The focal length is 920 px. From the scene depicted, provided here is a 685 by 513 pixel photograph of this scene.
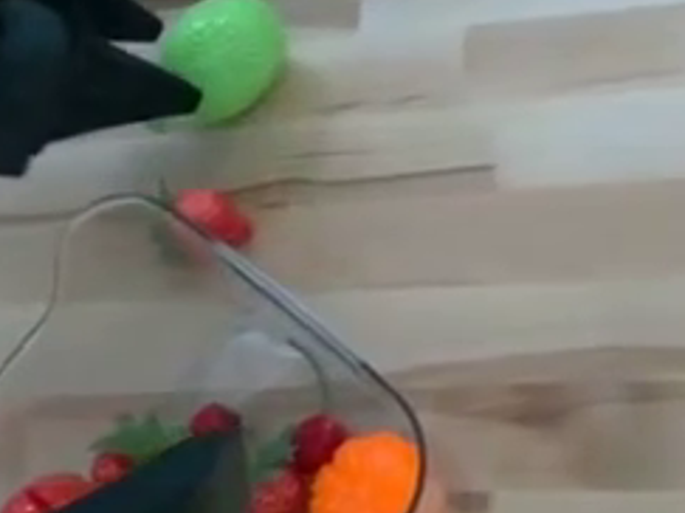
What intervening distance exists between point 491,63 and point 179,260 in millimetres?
176

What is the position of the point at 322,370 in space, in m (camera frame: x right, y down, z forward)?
(-0.008, 0.051, 0.411)

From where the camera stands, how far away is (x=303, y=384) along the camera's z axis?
412 mm

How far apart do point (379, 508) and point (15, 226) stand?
0.855 ft

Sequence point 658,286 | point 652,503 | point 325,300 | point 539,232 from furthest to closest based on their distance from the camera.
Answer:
point 325,300 → point 539,232 → point 658,286 → point 652,503

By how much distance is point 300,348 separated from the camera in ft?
1.373

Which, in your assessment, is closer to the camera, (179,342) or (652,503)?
(652,503)

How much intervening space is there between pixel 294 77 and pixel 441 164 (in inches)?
3.70

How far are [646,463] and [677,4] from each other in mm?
210

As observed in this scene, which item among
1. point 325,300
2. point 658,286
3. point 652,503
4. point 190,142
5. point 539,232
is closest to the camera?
point 652,503

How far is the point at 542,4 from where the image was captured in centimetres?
43.4

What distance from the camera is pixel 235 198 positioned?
1.501 ft

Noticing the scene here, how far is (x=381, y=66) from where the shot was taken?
45.4 centimetres

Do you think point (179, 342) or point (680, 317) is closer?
point (680, 317)

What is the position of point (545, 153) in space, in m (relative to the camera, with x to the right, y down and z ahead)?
(0.091, -0.046, 0.408)

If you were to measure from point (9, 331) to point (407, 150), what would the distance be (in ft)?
0.705

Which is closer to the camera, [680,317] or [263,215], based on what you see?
[680,317]

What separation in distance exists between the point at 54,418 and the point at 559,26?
0.982ft

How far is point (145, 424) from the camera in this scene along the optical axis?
0.426 m

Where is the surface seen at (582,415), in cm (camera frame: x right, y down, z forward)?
(9.8, 6.5, 36.3)

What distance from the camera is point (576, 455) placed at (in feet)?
1.175

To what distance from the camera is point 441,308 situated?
1.315 feet

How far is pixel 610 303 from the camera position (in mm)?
374
